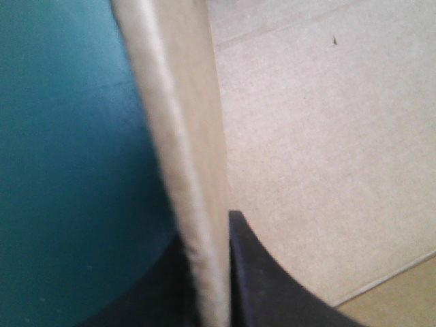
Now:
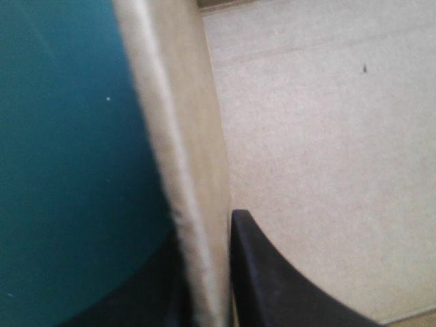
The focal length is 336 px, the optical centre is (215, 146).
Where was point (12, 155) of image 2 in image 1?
[78, 148]
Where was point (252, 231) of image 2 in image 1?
on the gripper
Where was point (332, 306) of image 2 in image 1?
on the gripper
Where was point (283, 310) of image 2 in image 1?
on the gripper
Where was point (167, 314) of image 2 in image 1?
on the gripper
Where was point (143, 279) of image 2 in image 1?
on the gripper
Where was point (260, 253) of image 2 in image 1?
on the gripper
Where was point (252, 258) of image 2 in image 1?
on the gripper
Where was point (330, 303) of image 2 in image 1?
on the gripper
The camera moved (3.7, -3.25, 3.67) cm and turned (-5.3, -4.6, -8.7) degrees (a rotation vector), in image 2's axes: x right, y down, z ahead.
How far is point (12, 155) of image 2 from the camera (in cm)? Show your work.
In image 1: (78, 148)
Lens distortion: small
Without the rotation = (78, 148) rotated by (5.3, 4.6, 8.7) degrees = (111, 99)
Disparity in x = 111 - 12 = 99 px
Pixels from centre = 111 - 215 = -104 px
Depth = (focal length * move right - pixels from centre * move ahead) / disparity = (336 * 3.7 - (-104) * 3.67) / 99 = (1243.2 - (-381.68)) / 99 = 1624.88 / 99 = 16.4 cm
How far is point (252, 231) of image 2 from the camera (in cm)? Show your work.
In image 1: it moves with the camera, so can't triangulate
Depth by eye: about 9.8 cm
